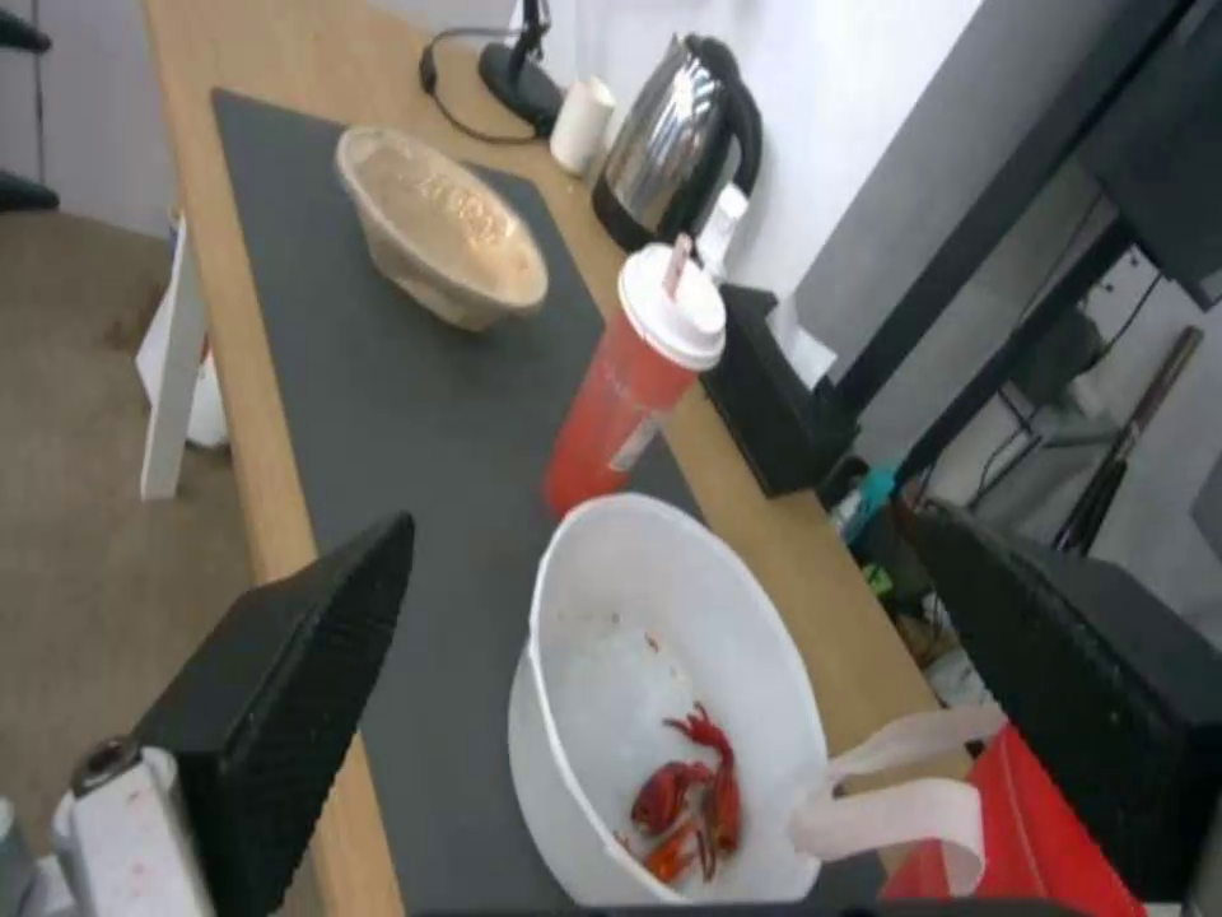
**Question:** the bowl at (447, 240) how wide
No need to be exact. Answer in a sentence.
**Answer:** The breadth of the bowl at (447, 240) is about 13 cm.

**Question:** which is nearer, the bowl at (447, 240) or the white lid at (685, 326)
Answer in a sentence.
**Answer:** Checking the bowl at (447, 240) against the white lid at (685, 326), the one with less depth is the white lid.

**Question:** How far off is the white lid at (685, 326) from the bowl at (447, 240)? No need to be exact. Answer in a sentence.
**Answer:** The actual distance between the bowl at (447, 240) and the white lid at (685, 326) is close to 31 cm.

